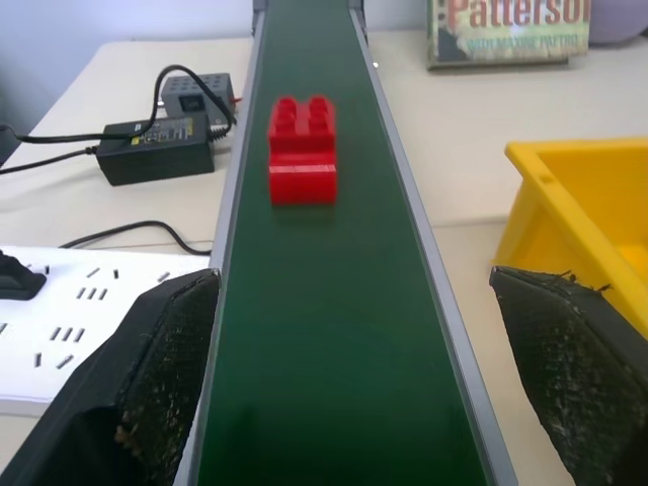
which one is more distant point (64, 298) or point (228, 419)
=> point (64, 298)
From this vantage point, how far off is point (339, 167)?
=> 21 cm
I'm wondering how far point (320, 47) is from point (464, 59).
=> 19 cm
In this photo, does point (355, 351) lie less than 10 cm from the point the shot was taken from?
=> nope
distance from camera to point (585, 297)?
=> 7 cm
